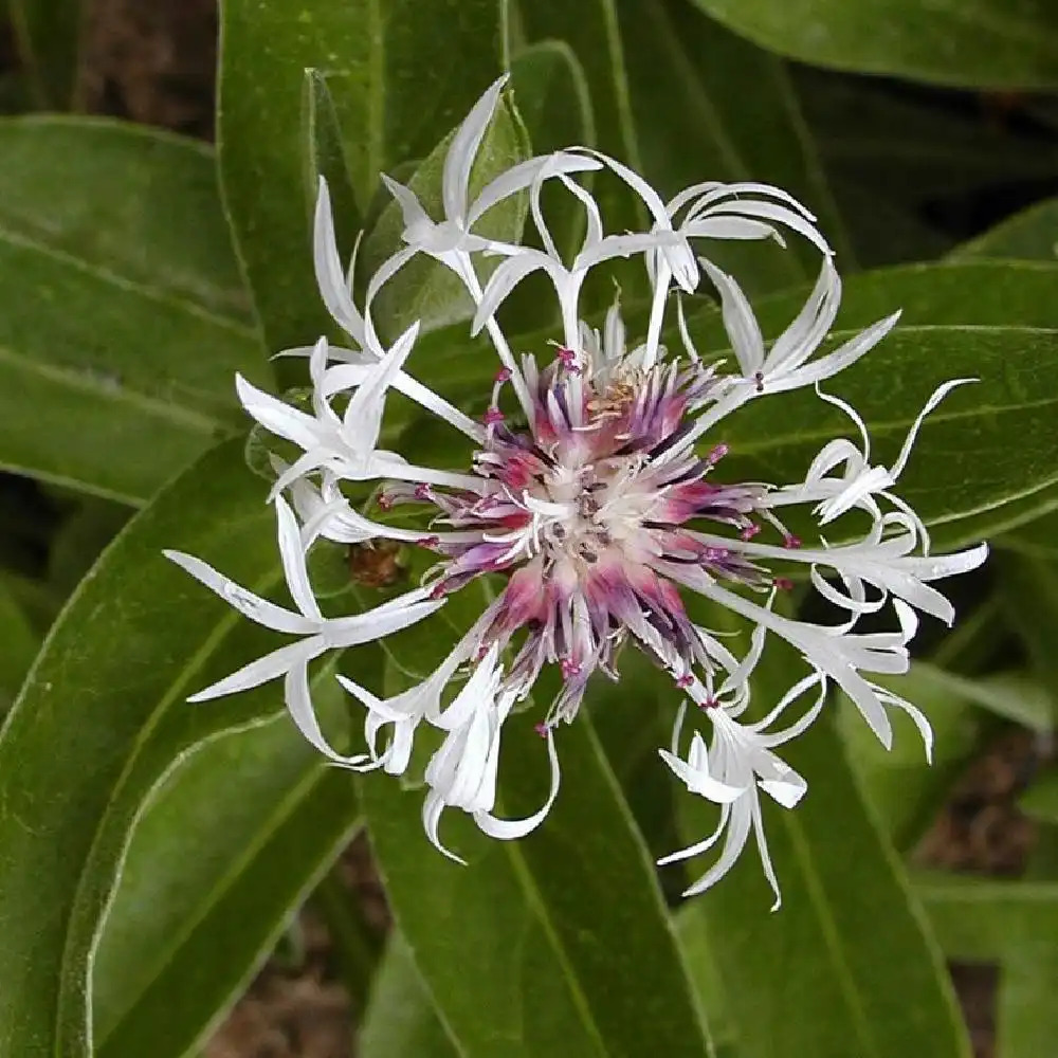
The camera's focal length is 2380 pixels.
Need to know the nearer one: the flower center or the spot at pixel 238,145. Answer in a sentence. -> The nearer one is the flower center.
Give the depth of the spot at pixel 56,782 relative to the camera. Round it. Answer in a sentence. -> The depth is 7 inches.
Estimate how far from the lens the green leaf at 425,273 is. Round it. Answer in a sentence. -> Its depth is about 7 inches.
Find the depth of the white petal at 333,270. Round it. Tell me briefly. -> Depth: 6 inches.
If I'm looking through this camera, how far away is the spot at pixel 759,413? Round it. Answer in a sentence. -> It's about 7 inches away.
camera to the spot at pixel 134,661 distance pls
Round it. Tell me briefly. -> Maybe 7 inches.
How long would a straight line from the spot at pixel 238,145 to the white petal at 333,270 be? Round it. Tell me briefly. -> Best guess: 2 inches.
